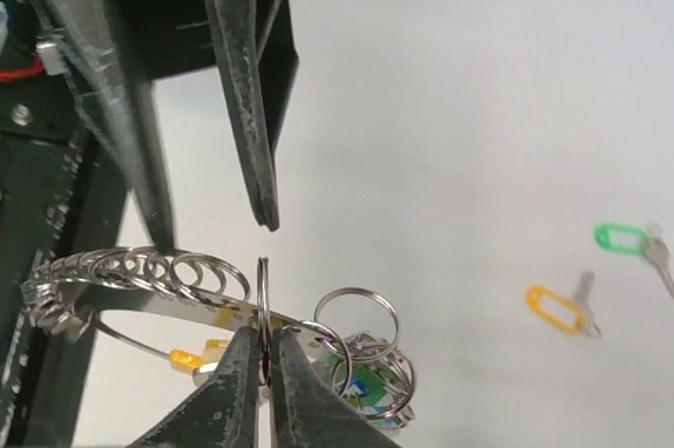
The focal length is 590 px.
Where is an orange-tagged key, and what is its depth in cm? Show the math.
Pixel: (552, 307)
Opposite edges: (527, 290), (582, 326)
Size in pixels = √((582 - 527)² + (326 - 290)²) = 66 px
Real size ≈ 5.0 cm
Depth = focal length · real size / size in pixels = 590 · 5.0 / 66 = 44.7 cm
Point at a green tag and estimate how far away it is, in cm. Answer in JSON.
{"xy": [621, 238], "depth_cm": 49.0}
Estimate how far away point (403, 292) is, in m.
0.443
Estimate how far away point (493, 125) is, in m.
0.514
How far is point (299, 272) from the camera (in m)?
0.436
